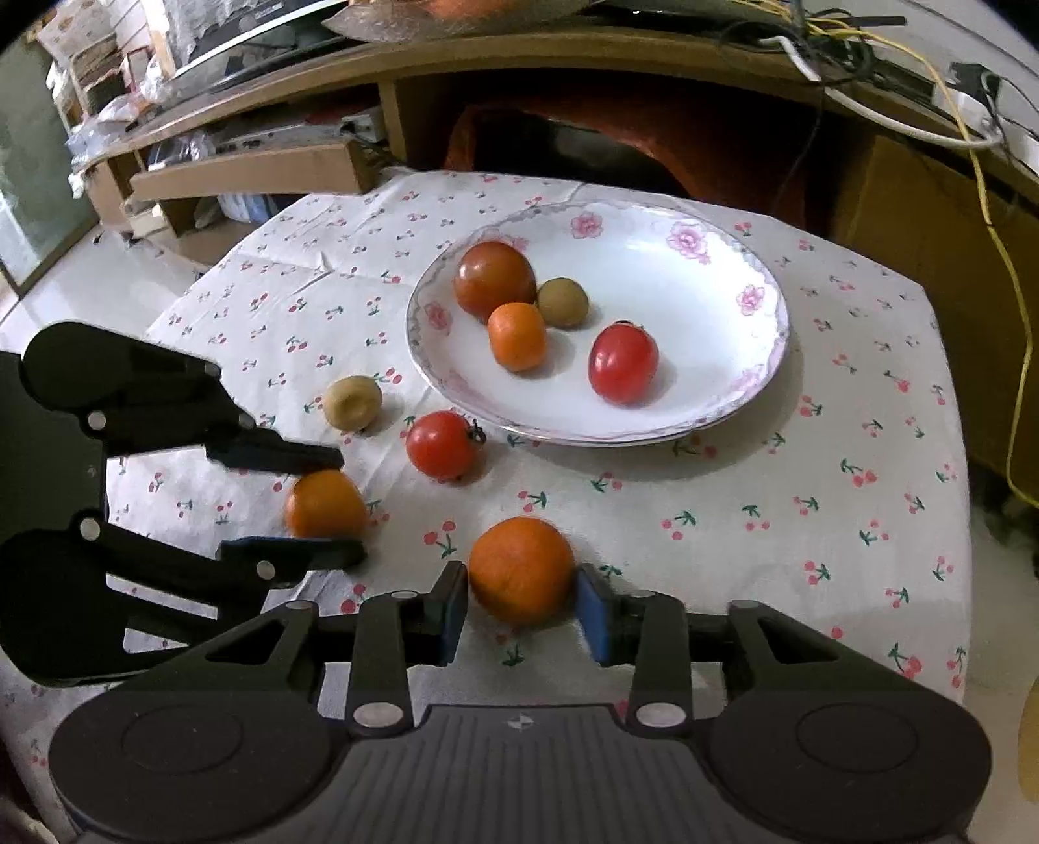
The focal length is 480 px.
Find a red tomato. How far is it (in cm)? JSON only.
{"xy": [442, 445], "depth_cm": 19.0}
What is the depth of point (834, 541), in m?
0.164
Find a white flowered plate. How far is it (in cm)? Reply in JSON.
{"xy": [715, 312], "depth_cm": 22.9}
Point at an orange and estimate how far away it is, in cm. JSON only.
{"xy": [325, 505], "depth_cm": 17.7}
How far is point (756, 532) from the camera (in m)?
0.173
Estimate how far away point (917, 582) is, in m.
0.146
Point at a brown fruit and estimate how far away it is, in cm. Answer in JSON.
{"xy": [352, 403], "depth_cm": 21.4}
